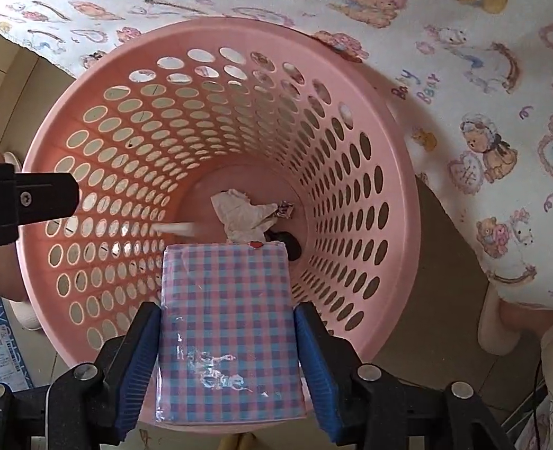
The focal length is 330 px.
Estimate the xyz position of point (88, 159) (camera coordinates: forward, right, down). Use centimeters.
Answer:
(20.9, -13.8, -5.0)

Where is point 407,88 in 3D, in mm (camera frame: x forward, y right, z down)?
(164, 77, -77)

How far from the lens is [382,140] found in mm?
169

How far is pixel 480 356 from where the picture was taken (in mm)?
363

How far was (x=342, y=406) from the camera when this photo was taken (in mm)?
69

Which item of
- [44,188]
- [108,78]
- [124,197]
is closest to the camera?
[44,188]

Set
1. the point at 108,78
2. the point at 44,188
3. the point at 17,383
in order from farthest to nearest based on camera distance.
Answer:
the point at 17,383, the point at 108,78, the point at 44,188

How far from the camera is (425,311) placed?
1.198 ft

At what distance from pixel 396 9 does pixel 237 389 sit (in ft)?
0.475

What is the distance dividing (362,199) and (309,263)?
0.475ft

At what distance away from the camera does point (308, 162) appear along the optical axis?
0.296m

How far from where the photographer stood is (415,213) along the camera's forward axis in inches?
6.32

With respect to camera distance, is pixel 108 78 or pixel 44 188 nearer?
pixel 44 188

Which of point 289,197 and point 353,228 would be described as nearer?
point 353,228

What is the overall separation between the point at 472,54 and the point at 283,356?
0.453 ft

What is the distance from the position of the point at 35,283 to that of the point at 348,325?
198 millimetres

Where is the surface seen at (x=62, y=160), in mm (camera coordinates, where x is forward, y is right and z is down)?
(184, -145, -45)

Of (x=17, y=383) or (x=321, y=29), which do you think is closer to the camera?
(x=321, y=29)

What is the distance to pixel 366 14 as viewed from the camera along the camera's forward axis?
110 millimetres

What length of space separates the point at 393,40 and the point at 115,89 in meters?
0.174

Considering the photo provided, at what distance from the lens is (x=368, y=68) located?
16.7 centimetres

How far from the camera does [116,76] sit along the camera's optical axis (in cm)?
17.8

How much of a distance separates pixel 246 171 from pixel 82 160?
0.668ft
